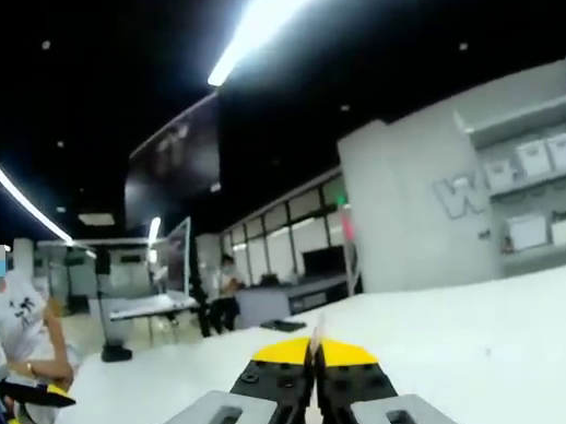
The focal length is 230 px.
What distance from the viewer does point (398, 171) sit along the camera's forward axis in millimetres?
2566

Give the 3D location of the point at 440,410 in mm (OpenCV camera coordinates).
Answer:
(171, 222, 138)

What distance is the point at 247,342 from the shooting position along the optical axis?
579 millimetres

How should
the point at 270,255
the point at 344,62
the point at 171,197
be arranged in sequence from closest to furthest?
the point at 171,197
the point at 344,62
the point at 270,255

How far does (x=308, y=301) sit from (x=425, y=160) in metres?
2.120

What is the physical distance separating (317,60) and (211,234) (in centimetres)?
455.9

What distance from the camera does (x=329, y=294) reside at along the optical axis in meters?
2.480

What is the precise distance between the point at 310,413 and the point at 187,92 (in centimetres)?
262.0

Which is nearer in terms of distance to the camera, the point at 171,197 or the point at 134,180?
the point at 171,197

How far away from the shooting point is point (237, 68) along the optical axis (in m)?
1.940

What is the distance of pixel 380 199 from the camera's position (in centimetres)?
264.0

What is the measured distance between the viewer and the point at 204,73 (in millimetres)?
1883

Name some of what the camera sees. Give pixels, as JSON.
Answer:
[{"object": "bag", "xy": [316, 344]}]

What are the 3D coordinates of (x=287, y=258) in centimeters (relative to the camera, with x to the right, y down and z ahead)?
(9.6, 94.3, 464.2)

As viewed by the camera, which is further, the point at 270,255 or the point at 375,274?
the point at 270,255

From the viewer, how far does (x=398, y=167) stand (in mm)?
2581

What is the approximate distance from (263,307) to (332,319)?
72.41 inches

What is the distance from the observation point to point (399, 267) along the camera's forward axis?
7.772ft
